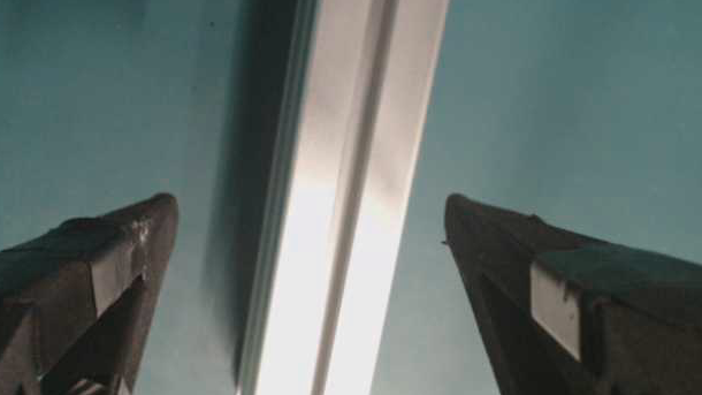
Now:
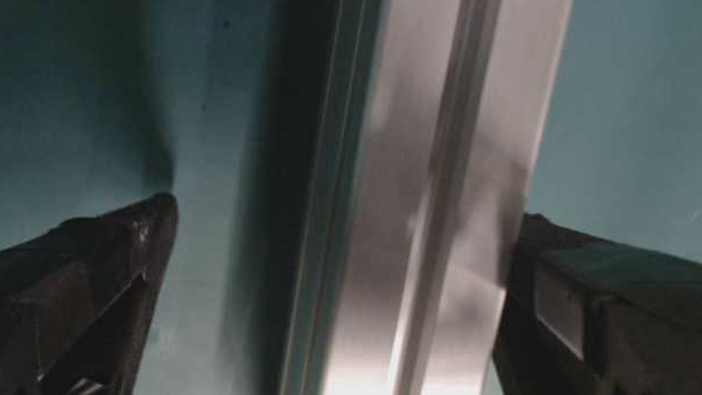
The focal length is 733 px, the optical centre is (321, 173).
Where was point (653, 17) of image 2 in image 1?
[543, 25]
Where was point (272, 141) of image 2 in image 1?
[245, 115]
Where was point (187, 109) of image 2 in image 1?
[180, 90]
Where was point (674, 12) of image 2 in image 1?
[561, 20]
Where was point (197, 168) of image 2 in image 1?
[187, 136]
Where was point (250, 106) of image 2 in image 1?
[229, 88]
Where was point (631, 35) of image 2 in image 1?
[526, 38]
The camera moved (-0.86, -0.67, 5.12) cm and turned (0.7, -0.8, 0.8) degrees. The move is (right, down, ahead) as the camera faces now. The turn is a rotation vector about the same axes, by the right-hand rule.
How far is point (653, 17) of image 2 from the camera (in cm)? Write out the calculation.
Match in image 1: (543, 25)
Lens distortion: small
With the camera's turn undone = (543, 25) rotated by (-0.7, 0.8, -0.8) degrees = (552, 31)
Disparity in x = 552 - 653 = -101 px
Pixels from centre = 552 - 321 = 231 px
Depth = (focal length * move right - pixels from centre * move ahead) / disparity = (733 * (-0.86) - 231 * 5.12) / (-101) = (-630.38 - 1182.72) / (-101) = -1813.1 / (-101) = 18.0 cm
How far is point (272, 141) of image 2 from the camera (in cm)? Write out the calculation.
Match in image 1: (245, 115)
Lens distortion: small
With the camera's turn undone = (245, 115) rotated by (-0.7, 0.8, -0.8) degrees = (255, 125)
Disparity in x = 255 - 272 = -17 px
Pixels from centre = 255 - 321 = -66 px
Depth = (focal length * move right - pixels from centre * move ahead) / disparity = (733 * (-0.86) - (-66) * 5.12) / (-17) = (-630.38 - (-337.92)) / (-17) = -292.46 / (-17) = 17.2 cm
